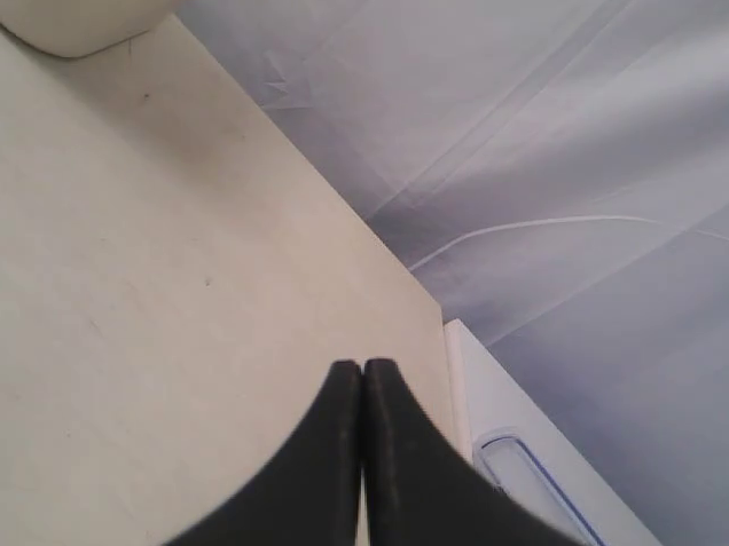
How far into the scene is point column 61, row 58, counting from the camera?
I'd estimate 0.408 metres.
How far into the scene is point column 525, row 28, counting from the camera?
I'd estimate 0.681 metres.
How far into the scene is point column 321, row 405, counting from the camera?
I'd estimate 0.096 metres.
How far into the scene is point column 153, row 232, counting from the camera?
I'd estimate 0.388 metres.
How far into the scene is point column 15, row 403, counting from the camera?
I'd estimate 0.254 metres.
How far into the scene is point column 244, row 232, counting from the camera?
I'd estimate 0.482 metres.
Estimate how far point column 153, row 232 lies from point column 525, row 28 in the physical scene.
I get 0.525 metres.
